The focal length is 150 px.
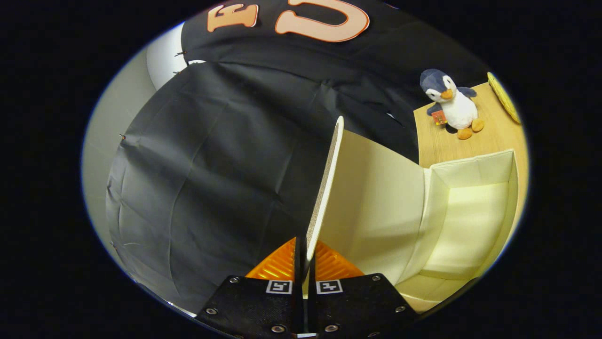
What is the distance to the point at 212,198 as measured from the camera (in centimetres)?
51.1

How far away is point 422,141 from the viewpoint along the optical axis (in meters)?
0.415

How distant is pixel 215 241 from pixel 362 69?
1.051 meters

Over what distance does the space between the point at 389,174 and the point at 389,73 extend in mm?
642

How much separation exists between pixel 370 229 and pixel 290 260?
11.6 cm

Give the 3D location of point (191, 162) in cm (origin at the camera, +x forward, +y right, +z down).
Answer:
(51.4, -48.2, -6.3)

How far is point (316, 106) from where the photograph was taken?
671 mm

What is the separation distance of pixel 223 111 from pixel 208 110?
8.9cm

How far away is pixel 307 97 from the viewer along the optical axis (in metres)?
0.657

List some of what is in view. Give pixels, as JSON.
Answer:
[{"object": "wooden table", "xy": [494, 136]}, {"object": "plush penguin", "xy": [451, 103]}, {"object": "open cream storage box", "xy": [470, 174]}]

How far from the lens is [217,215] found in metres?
0.500

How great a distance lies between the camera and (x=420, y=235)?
0.625ft

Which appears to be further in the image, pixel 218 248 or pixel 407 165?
pixel 218 248

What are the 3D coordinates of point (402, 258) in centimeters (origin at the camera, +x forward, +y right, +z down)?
(17.5, 15.1, 14.9)

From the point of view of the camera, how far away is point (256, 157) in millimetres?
585

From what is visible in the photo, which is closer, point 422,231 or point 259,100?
point 422,231

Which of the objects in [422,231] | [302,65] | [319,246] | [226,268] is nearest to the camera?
[319,246]

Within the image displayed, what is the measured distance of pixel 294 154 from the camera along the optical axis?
62.0 cm
